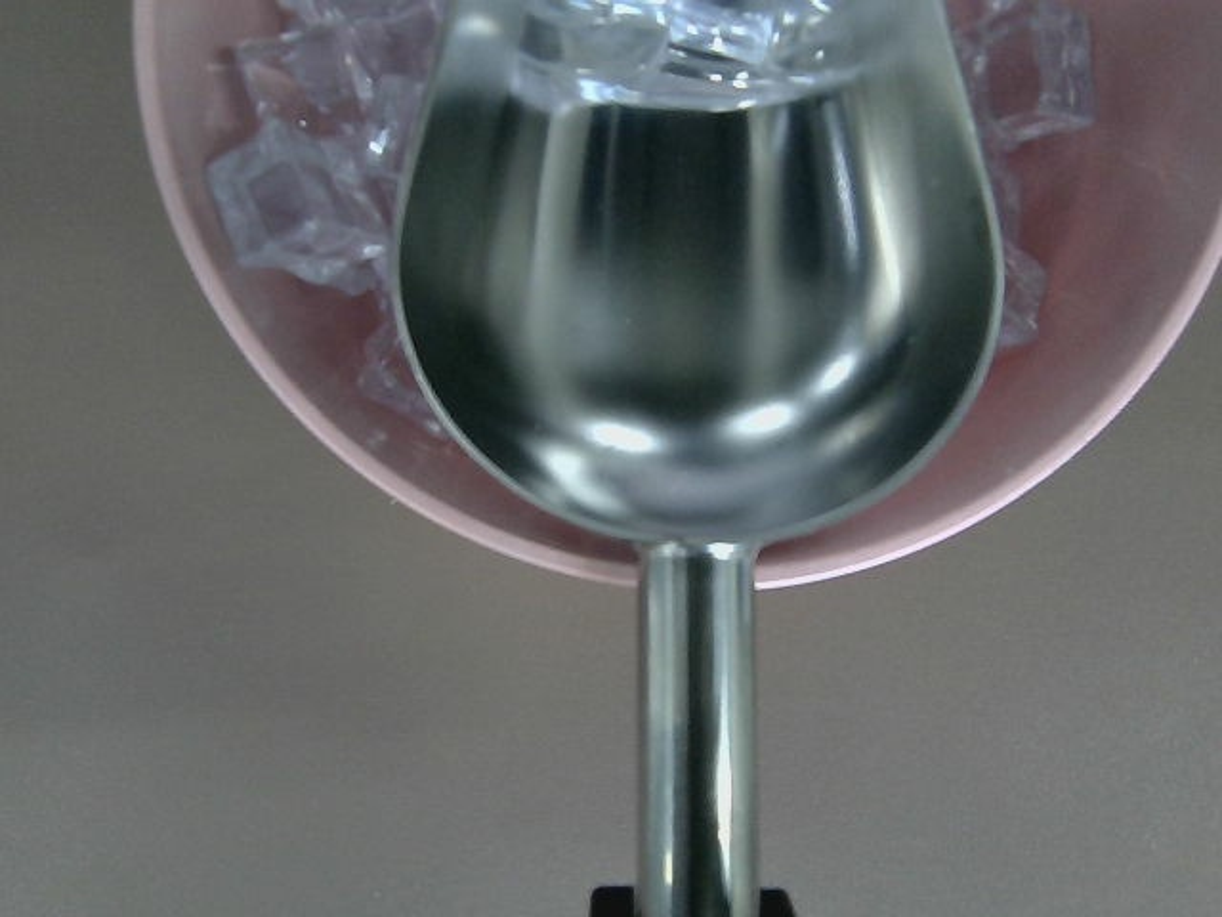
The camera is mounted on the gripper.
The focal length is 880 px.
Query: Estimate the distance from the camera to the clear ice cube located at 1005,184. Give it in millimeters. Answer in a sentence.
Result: The clear ice cube located at 1005,184 appears at a camera distance of 210 millimetres.
